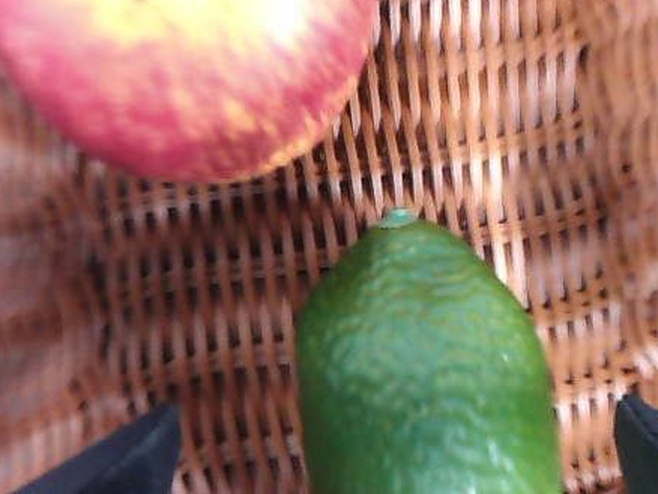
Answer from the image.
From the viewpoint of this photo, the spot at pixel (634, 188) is 16.6 cm away.
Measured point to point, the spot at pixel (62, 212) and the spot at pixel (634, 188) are 13.9 cm apart.
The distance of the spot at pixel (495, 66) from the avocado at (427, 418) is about 10.0 cm.
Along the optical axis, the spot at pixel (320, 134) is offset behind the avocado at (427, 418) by 2.1 cm.
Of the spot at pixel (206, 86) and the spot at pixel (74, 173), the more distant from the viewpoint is the spot at pixel (74, 173).
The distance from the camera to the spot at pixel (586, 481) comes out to 17.5 cm.
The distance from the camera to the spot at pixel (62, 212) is 16.7 cm.
